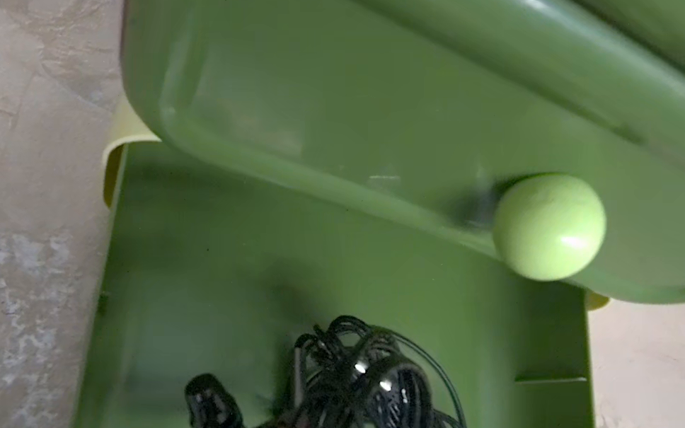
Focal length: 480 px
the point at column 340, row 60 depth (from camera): 8.3 cm.
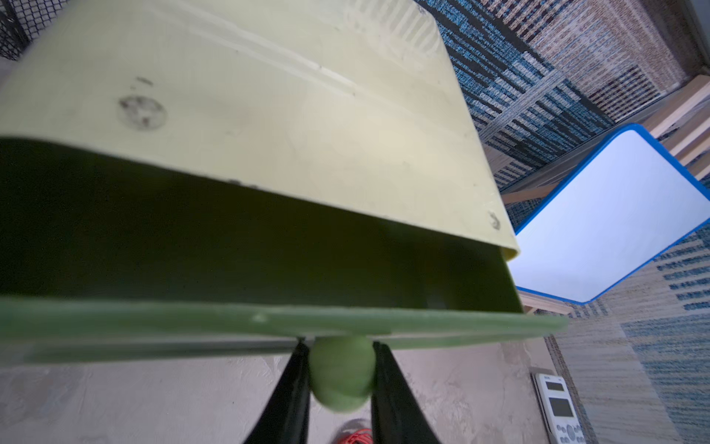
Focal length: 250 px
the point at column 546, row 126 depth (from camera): 46.1 cm.
